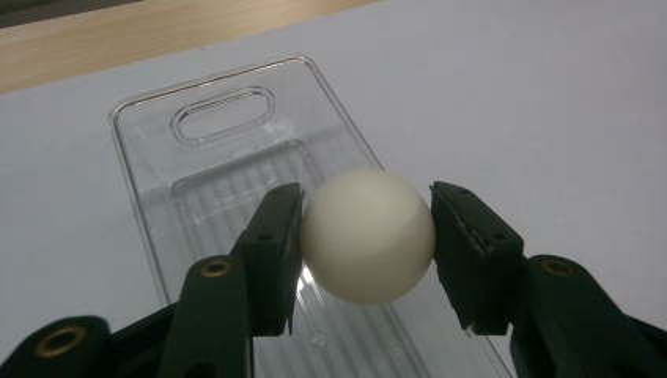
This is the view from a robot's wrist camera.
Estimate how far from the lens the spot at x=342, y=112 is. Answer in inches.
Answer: 10.1 inches
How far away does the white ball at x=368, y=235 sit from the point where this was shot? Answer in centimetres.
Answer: 8.1 centimetres
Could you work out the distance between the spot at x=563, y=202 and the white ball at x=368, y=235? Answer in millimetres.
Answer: 226 millimetres
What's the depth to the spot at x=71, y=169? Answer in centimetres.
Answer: 21.3 centimetres
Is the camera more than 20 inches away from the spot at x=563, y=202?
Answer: No
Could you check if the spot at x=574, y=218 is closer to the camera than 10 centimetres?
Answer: No
